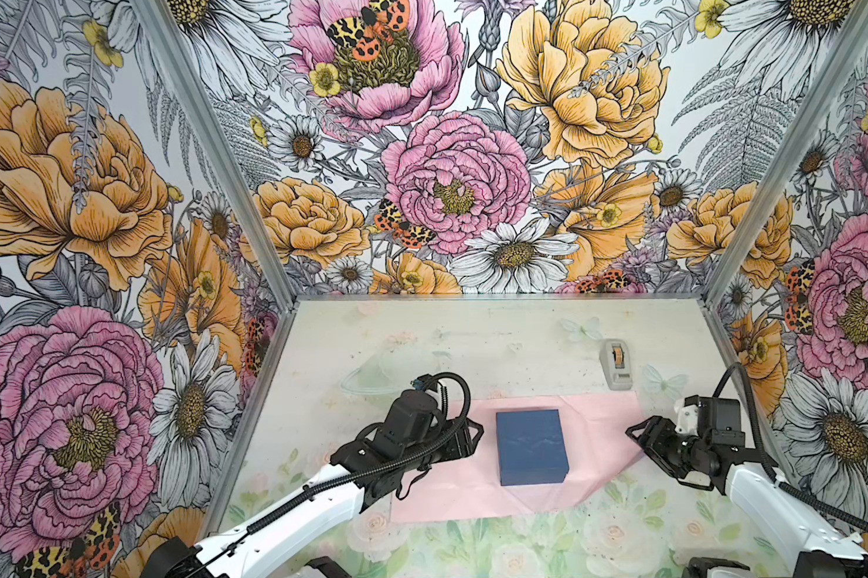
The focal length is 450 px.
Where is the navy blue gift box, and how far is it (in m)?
(532, 448), 0.878 m
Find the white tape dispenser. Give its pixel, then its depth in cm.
(615, 354), 105.6 cm
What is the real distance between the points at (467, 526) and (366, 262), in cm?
72.8
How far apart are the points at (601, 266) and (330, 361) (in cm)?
75.7
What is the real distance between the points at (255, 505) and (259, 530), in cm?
47.8
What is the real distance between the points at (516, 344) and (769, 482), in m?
0.669
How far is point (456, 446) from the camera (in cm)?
71.4
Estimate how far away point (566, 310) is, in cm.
123.6
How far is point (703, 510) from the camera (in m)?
0.865
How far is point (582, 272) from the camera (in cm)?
124.7
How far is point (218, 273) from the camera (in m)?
0.968
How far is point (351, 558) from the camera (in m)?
0.812
